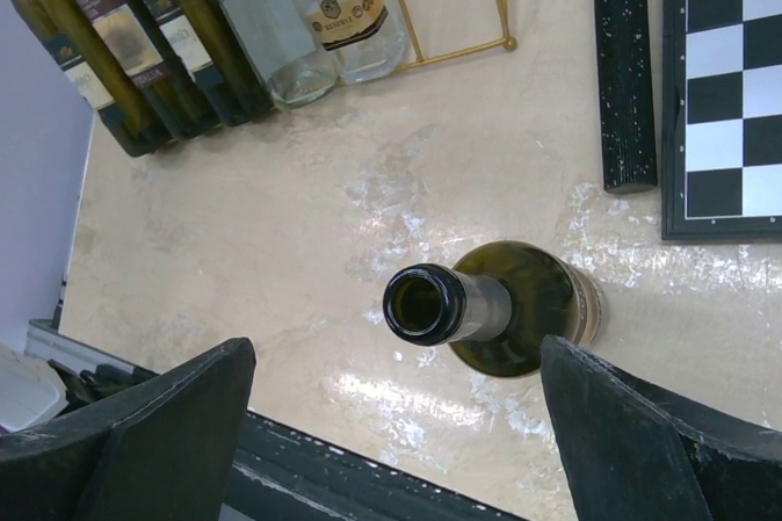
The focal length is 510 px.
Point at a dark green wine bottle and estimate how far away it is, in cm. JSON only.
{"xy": [506, 319], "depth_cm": 21.9}
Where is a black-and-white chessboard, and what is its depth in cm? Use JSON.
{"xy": [769, 130], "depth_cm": 35.2}
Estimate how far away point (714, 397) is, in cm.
37.4
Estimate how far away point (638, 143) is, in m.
0.38
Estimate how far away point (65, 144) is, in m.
0.79
